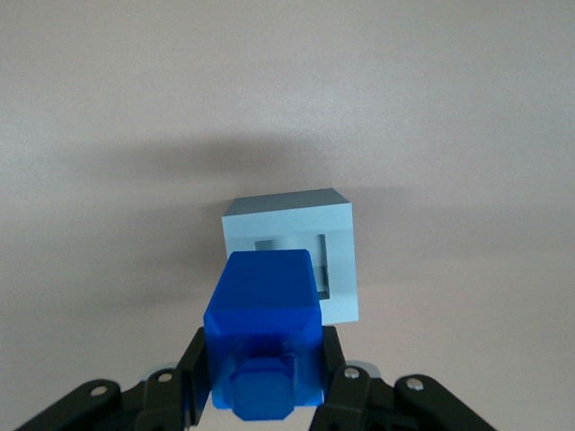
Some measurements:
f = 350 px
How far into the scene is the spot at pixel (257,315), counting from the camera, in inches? The spot at pixel (257,315) sits about 5.1 inches away.
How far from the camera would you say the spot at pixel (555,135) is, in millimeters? Around 316 millimeters.
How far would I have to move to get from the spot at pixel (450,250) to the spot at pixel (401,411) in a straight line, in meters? approx 0.271 meters
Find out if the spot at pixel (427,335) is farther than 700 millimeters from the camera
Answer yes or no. no
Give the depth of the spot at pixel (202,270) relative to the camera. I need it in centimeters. 32.8 centimeters from the camera.
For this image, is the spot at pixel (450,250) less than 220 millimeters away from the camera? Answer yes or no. no
